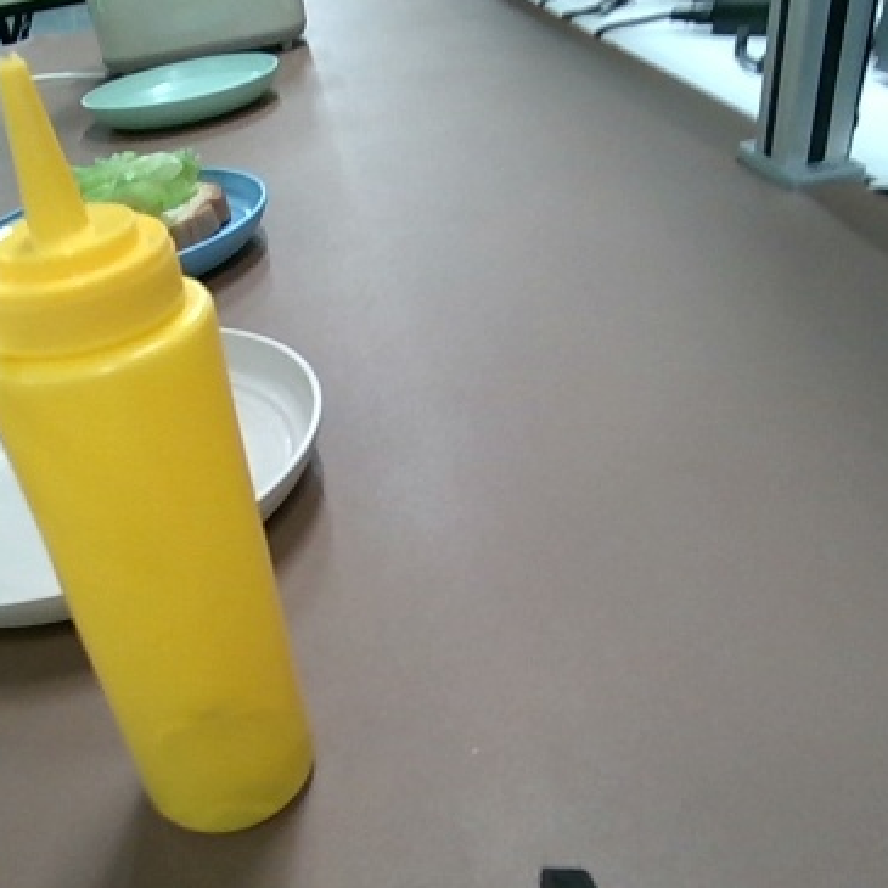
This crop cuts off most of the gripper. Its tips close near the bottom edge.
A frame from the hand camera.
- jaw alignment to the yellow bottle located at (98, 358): 29 millimetres left and 91 millimetres up
